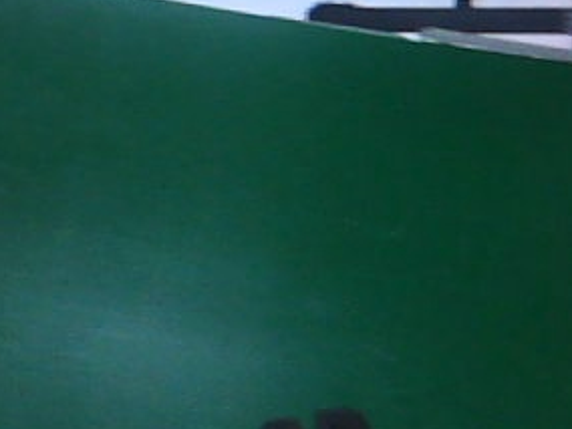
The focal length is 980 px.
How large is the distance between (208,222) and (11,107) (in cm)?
7.1

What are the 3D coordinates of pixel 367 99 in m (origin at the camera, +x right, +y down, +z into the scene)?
(0.025, -0.036, 0.307)

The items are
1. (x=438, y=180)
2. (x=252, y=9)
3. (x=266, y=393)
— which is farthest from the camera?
(x=252, y=9)

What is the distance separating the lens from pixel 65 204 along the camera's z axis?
0.965ft

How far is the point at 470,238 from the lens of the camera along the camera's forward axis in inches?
11.45

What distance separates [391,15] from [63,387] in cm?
16.7

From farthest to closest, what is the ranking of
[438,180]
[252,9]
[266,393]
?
[252,9] > [438,180] > [266,393]

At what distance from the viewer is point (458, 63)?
12.25 inches

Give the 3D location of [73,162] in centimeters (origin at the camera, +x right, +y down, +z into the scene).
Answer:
(-6.4, -1.6, 29.9)

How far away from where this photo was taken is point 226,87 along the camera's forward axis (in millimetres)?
308

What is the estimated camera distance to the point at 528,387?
0.901ft

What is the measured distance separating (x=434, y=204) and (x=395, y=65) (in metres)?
0.05

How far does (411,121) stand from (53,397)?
0.13 meters

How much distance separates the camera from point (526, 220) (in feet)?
0.96

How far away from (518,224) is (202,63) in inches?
4.32

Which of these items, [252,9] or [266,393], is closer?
[266,393]

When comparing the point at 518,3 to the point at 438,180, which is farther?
the point at 518,3

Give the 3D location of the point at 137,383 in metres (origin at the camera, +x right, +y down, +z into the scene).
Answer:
(-0.041, 0.047, 0.275)

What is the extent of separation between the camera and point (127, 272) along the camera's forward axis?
11.29 inches

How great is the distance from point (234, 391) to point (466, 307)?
71 mm

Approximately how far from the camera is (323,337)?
0.28 meters

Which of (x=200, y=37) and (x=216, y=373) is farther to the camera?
(x=200, y=37)

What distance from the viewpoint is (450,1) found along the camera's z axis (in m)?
0.40
